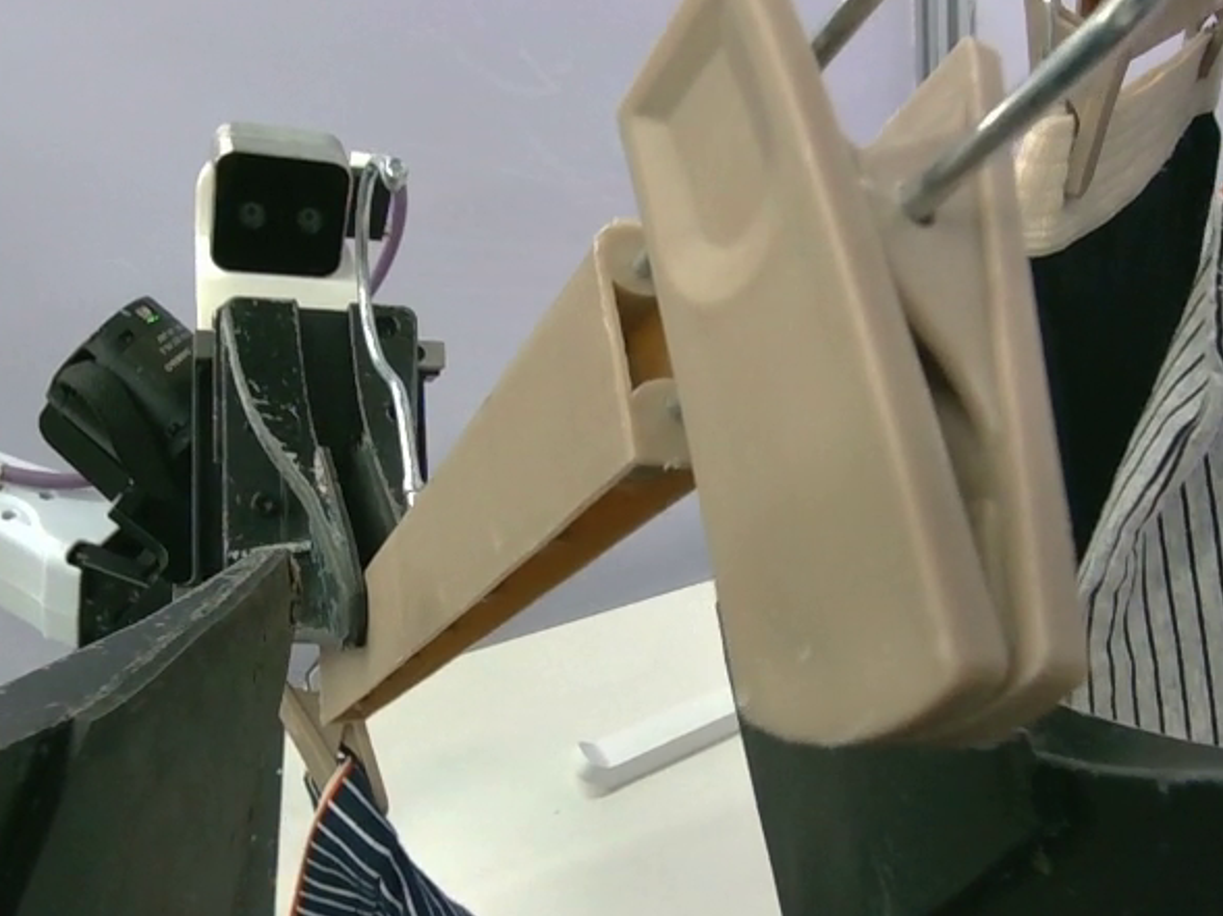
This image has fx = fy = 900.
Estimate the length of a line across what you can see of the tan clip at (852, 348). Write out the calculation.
True span ~ 2.5 cm
Endpoints: (677, 375), (1034, 321)
Apparent span = sqrt((1034 - 677)**2 + (375 - 321)**2) = 361 px
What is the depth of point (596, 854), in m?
0.591
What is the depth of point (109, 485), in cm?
34.6
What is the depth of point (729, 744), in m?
0.648
